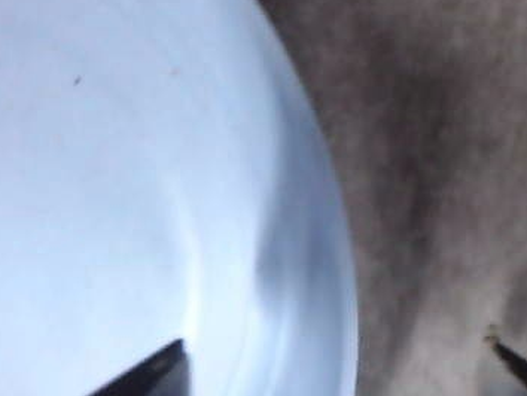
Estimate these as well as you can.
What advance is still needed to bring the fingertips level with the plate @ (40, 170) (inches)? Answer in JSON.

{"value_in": 1.4}

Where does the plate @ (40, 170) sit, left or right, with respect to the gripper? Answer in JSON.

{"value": "left"}

